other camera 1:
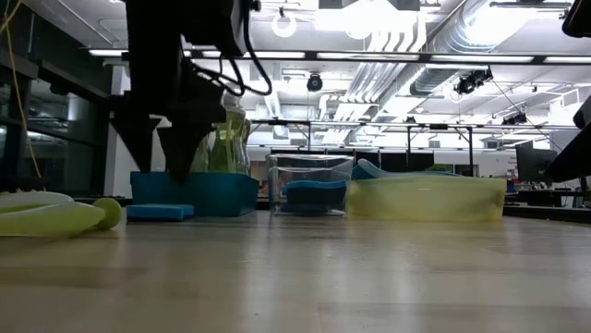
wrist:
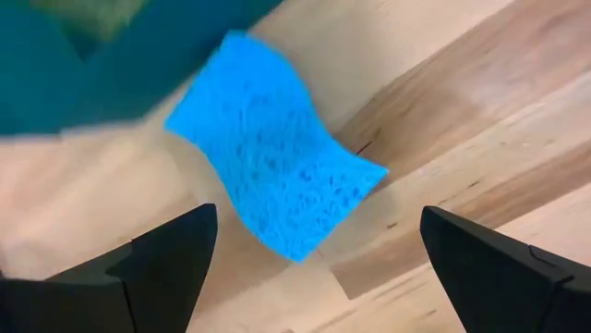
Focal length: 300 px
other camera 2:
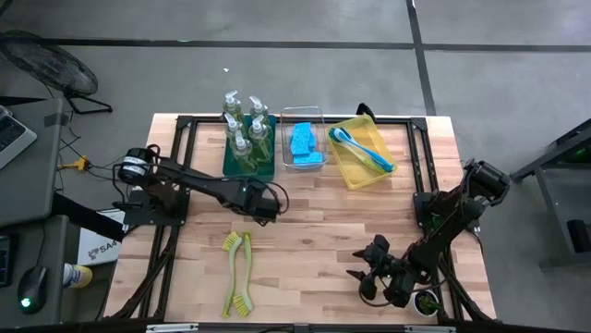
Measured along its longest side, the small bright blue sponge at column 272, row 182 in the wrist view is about 10.6 centimeters.
